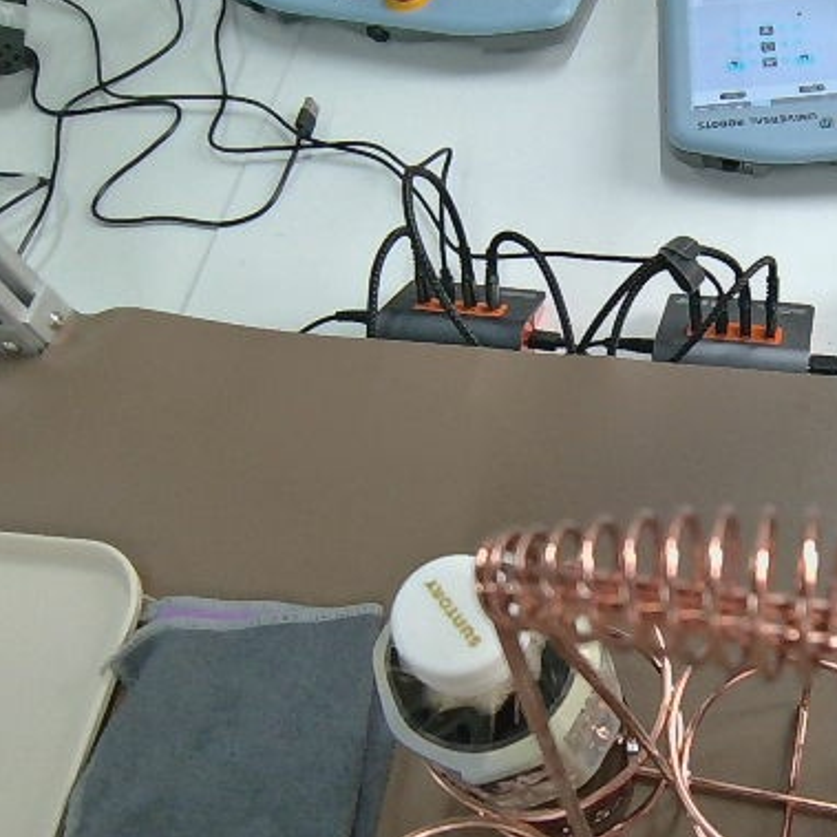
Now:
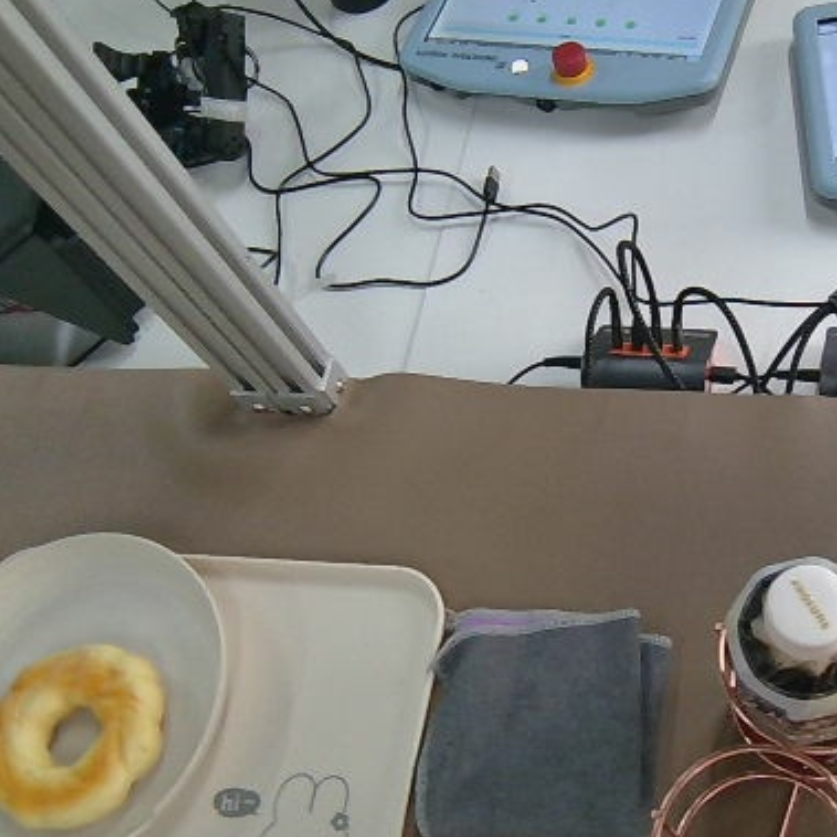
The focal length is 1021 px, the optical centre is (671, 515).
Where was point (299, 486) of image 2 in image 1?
out of view
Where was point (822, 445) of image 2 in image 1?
[630, 415]
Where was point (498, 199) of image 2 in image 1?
[312, 134]
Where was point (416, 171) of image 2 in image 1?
[224, 98]
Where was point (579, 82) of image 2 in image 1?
[414, 8]
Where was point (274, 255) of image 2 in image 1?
[45, 183]
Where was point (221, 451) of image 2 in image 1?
out of view
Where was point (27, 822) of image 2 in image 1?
out of view
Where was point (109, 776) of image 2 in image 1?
out of view
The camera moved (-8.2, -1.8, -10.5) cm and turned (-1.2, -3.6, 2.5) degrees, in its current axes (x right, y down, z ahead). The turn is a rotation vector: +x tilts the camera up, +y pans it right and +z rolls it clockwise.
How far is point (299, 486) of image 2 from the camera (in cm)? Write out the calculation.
Match in image 1: out of view, so can't triangulate
Estimated depth ≈ 64.7 cm
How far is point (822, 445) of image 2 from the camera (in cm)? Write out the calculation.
Match in image 1: (630, 415)
Lens distortion: small
Without the rotation = (630, 415) rotated by (1.2, 3.6, -2.5) degrees = (689, 394)
Disparity in x = 689 - 822 = -133 px
Pixels from centre = 689 - 671 = 18 px
Depth = (focal length * move right - pixels from centre * move ahead) / disparity = (1021 * (-8.2) - 18 * (-10.5)) / (-133) = (-8372.2 - (-189)) / (-133) = -8183.2 / (-133) = 61.5 cm
